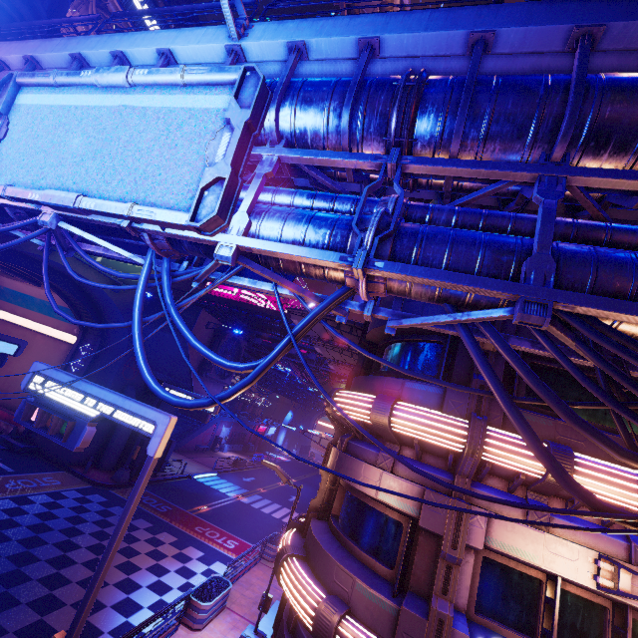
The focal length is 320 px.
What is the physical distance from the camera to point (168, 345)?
2489 cm

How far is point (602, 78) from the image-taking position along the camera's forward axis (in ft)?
15.9

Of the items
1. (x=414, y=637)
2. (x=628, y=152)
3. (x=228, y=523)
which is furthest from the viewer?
(x=228, y=523)

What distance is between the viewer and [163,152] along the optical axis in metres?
5.94

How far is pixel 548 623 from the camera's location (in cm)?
645

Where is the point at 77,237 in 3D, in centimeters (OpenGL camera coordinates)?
(-750, 252, -989)

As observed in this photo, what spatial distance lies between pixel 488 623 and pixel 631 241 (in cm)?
798

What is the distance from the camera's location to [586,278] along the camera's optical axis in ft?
14.9

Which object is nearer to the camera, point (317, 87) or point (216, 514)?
point (317, 87)

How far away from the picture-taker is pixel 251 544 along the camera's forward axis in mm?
20406

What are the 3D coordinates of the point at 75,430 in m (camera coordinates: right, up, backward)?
(-6.46, -2.95, -8.46)

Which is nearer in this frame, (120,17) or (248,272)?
(248,272)

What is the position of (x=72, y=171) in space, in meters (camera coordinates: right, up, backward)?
(-5.05, 3.01, -6.54)

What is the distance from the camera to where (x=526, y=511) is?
704 centimetres

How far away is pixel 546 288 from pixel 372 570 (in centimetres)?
739

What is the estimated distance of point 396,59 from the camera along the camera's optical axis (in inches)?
245

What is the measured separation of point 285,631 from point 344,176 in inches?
474

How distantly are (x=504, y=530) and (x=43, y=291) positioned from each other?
33197 mm

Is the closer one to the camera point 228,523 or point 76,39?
point 76,39

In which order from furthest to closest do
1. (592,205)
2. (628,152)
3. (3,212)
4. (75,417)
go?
(3,212) → (75,417) → (592,205) → (628,152)

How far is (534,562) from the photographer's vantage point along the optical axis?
6.49 m

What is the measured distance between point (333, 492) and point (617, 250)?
9.92m

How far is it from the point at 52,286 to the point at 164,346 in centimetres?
886
